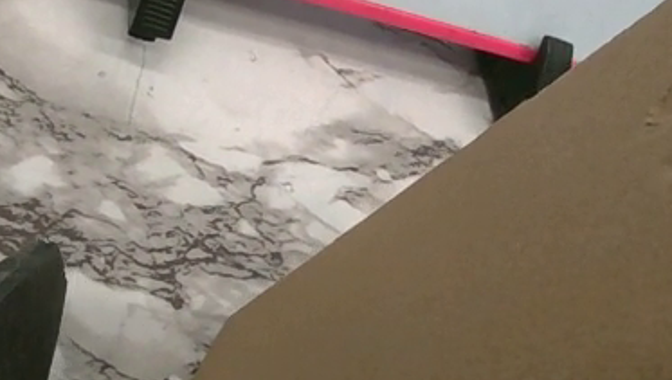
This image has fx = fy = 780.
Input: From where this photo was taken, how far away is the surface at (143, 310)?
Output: 20.7 centimeters
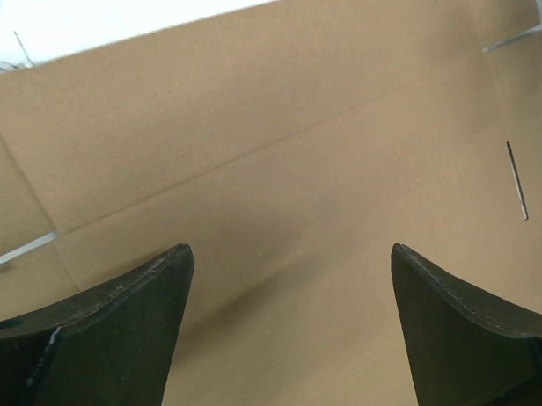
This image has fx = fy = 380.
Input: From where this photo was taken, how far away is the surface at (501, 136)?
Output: 24.2 centimeters
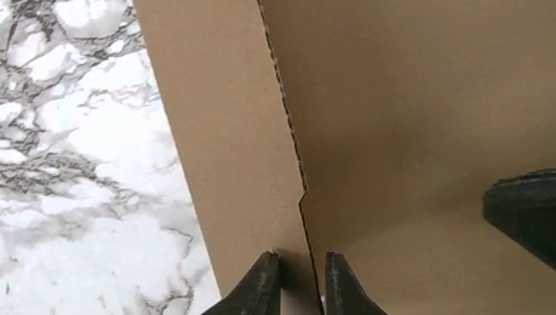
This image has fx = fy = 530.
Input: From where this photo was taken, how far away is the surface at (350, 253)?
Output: 22.7 centimeters
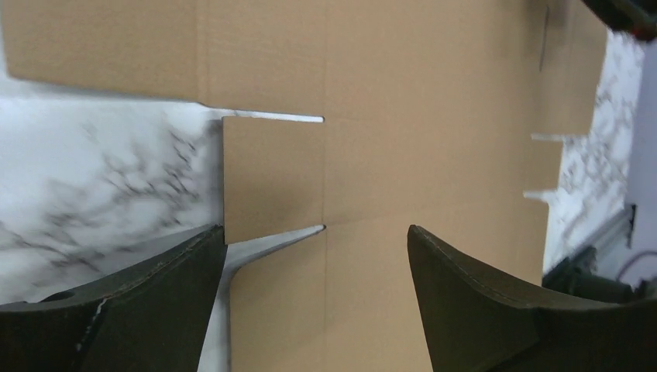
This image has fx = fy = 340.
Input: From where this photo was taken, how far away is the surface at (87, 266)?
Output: 12.2 centimeters
